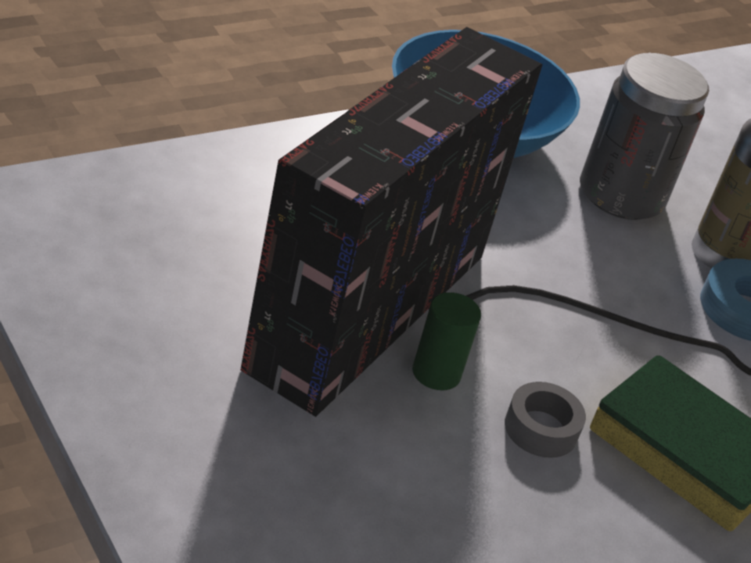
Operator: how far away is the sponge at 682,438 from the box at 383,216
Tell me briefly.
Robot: It's about 0.249 m.
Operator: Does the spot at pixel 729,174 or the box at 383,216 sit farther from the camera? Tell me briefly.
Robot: The spot at pixel 729,174, by depth.
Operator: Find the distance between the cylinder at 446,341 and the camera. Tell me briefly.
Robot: Depth: 0.886 m.
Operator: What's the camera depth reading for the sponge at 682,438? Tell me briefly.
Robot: Its depth is about 0.885 m.
